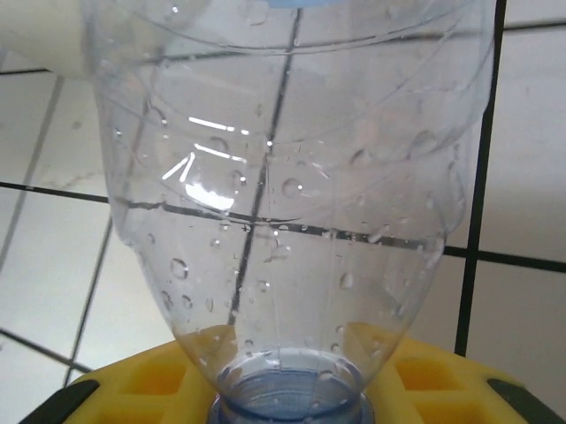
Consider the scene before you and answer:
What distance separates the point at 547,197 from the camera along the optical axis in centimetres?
13.1

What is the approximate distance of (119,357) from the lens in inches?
7.52

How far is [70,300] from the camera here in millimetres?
216

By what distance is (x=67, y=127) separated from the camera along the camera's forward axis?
0.844 feet

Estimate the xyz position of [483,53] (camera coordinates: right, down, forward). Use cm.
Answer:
(8.8, -7.1, 15.1)

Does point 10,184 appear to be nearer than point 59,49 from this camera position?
No

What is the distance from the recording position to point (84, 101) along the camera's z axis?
0.26m

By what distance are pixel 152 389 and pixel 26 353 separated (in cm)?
21.0

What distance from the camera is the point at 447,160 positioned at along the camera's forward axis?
0.478ft

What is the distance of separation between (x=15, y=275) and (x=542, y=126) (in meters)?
0.32

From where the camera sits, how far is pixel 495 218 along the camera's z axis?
13.6 centimetres

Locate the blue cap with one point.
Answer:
(287, 408)

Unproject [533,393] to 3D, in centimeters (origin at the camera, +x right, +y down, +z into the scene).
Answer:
(8.6, 6.1, 11.9)

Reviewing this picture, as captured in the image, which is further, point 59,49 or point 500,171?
point 59,49

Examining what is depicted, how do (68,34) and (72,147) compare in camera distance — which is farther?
(72,147)

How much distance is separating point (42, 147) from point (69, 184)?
0.05m

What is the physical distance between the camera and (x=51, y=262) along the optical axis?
0.756 ft

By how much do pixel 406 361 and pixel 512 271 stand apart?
0.284 ft
